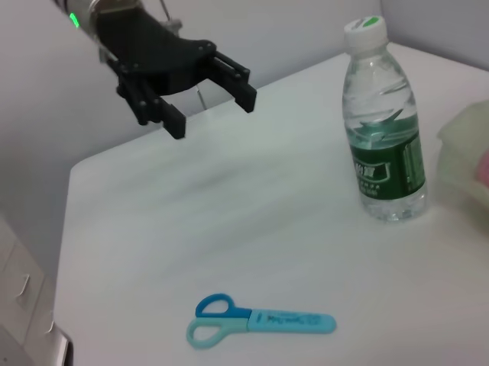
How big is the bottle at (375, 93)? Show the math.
Real size ≈ 17.5 cm
Endpoints: (362, 18), (399, 220)
Size in the image = √((399 - 362)² + (220 - 18)²) = 205 px
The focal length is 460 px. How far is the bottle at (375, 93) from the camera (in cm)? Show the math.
Distance from the camera = focal length × real size / size in the image = 460 × 17.5 / 205 = 39.3 cm
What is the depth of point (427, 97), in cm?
60.1
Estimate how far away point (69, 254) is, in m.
0.545
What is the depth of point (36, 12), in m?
0.702
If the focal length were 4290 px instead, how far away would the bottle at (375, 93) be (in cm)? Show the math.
Distance from the camera = focal length × real size / size in the image = 4290 × 17.5 / 205 = 366.2 cm
